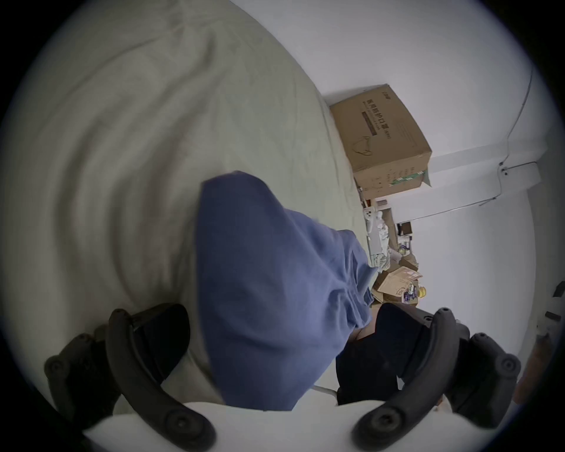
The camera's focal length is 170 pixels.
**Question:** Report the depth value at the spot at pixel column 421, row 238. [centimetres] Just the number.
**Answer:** 226.8

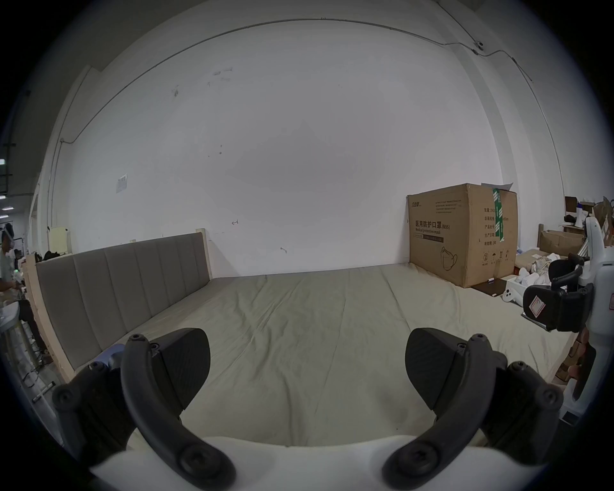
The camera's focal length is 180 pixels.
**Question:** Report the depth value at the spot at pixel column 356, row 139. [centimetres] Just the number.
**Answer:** 113.6

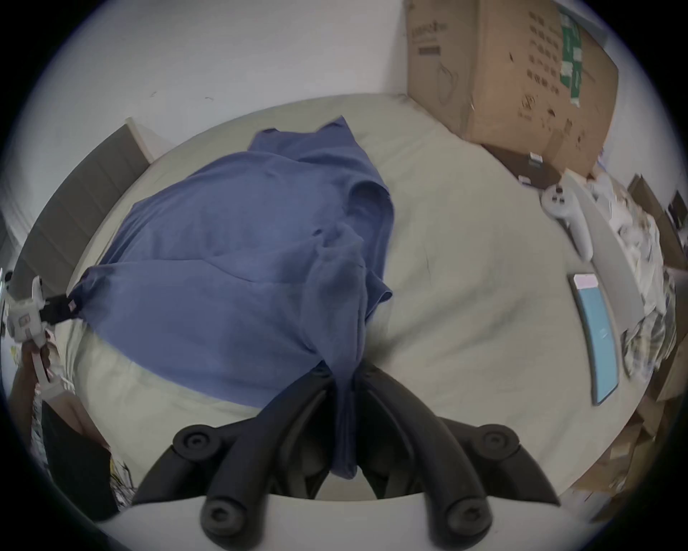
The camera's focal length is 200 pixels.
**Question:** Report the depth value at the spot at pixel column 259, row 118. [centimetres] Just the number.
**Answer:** 45.6

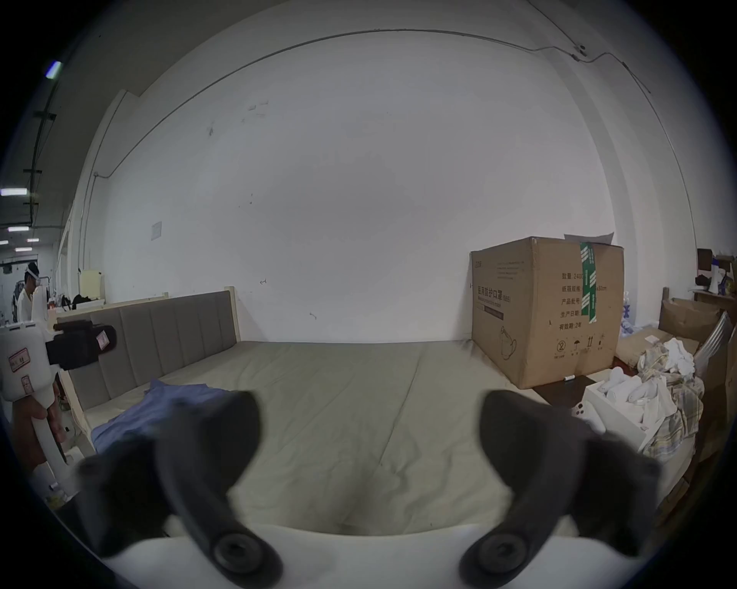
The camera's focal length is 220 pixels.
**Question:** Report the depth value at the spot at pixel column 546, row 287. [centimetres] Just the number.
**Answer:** 52.9

